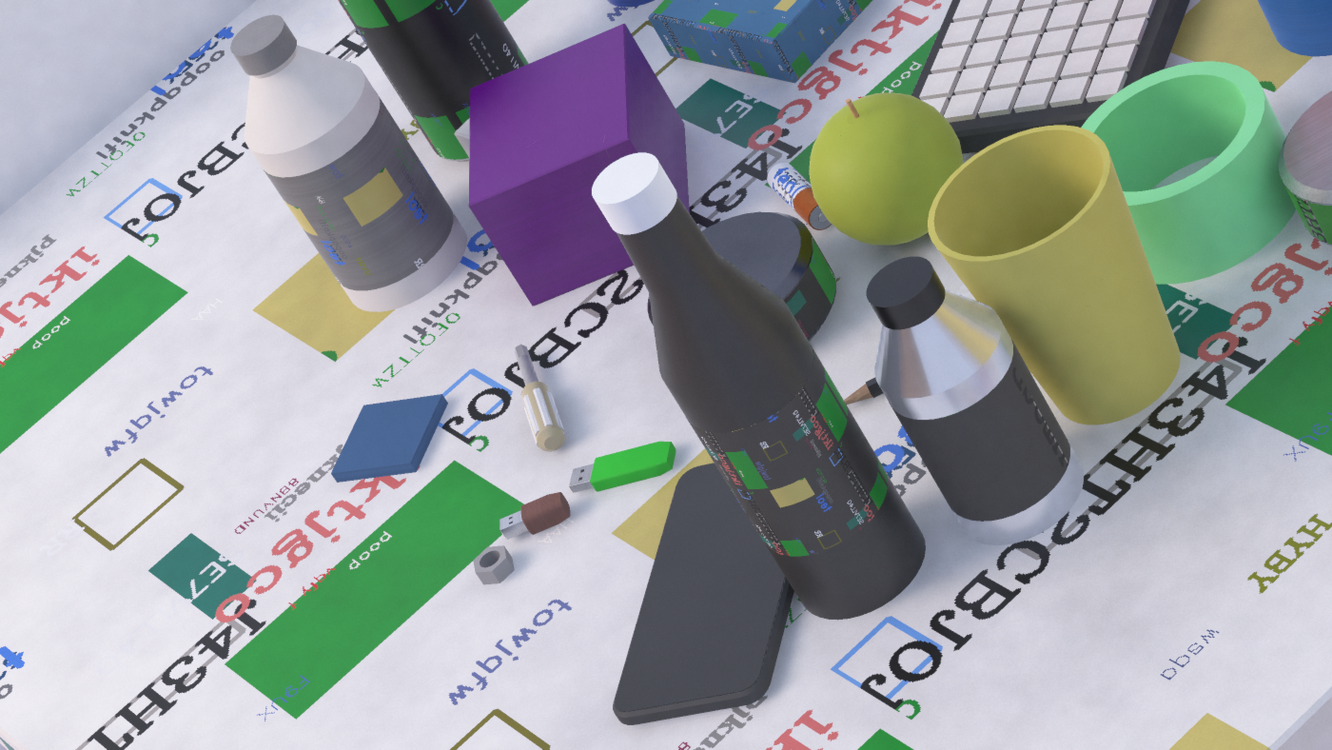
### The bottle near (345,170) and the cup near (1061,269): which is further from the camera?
The bottle.

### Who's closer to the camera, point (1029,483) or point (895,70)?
Point (1029,483).

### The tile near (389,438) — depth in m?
2.12 meters.

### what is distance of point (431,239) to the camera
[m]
2.20 meters.

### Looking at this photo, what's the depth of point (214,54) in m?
2.49 meters.

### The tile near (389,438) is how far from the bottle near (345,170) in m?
0.14 meters.

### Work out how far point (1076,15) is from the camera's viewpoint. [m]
2.10 meters.

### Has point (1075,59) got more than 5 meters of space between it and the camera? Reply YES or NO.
NO.

